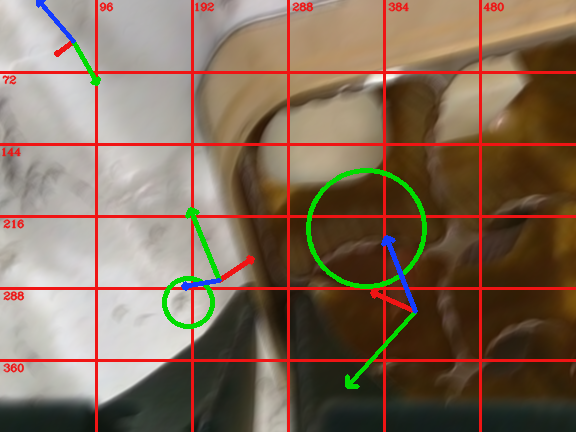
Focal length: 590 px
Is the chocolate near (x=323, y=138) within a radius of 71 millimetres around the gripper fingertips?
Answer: yes
